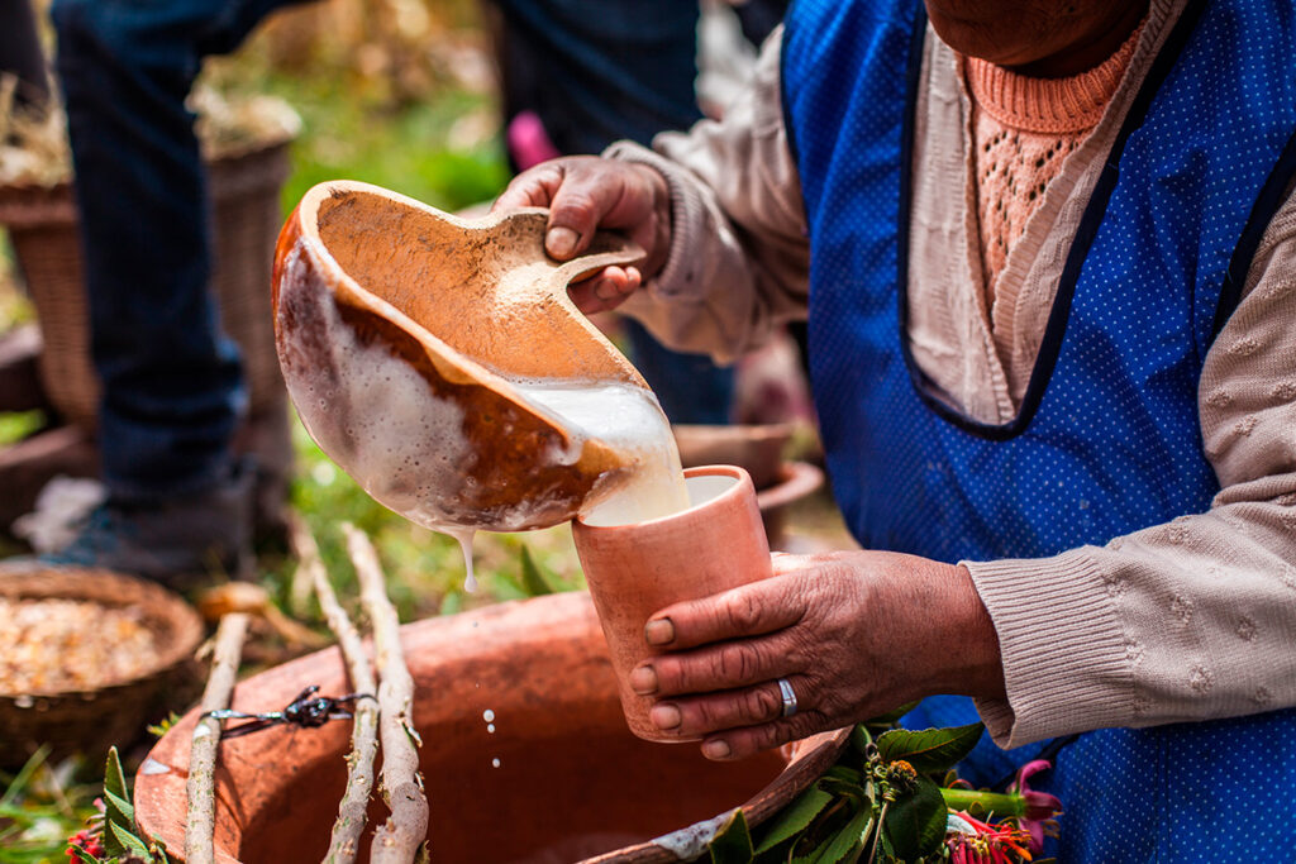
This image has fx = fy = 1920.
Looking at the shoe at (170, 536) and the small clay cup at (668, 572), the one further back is the shoe.
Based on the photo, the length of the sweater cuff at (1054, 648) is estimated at 0.098 m.
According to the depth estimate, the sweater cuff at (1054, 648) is 1.058 m from the camera.
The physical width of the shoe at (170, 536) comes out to 0.086 m.
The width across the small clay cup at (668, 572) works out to 0.081 m.
